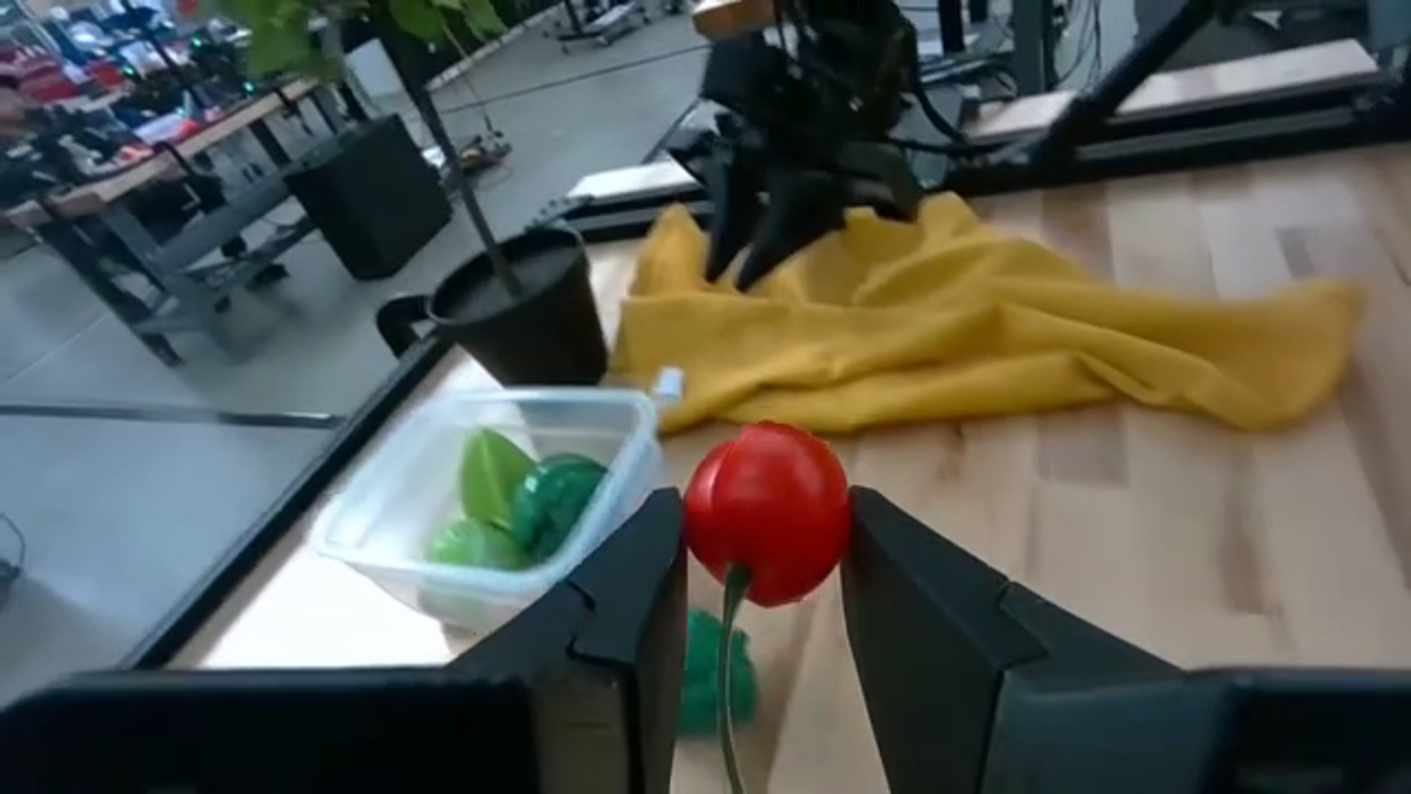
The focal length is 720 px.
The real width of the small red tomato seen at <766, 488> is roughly 0.023 m.
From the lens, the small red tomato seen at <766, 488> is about 0.093 m away.
